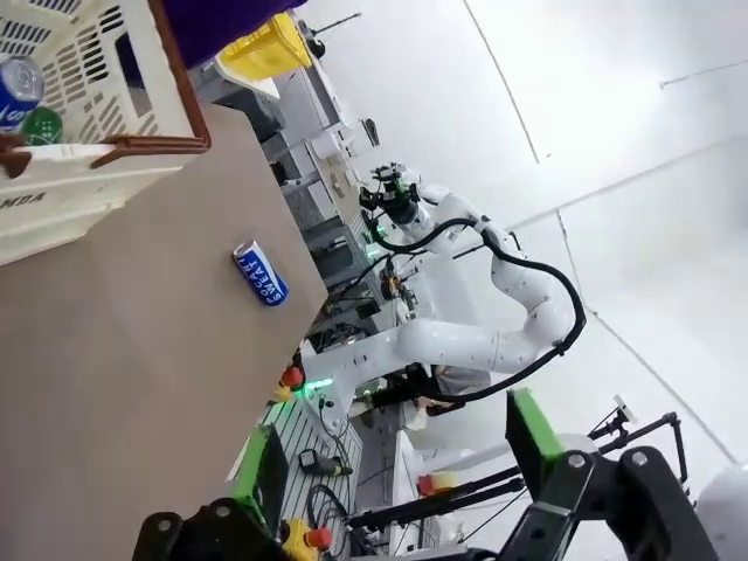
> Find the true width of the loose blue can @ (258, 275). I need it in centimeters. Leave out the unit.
5.6
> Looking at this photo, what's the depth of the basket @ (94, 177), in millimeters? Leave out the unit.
248
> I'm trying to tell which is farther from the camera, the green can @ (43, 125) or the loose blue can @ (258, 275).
loose blue can
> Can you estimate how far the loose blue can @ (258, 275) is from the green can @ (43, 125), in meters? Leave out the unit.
0.499
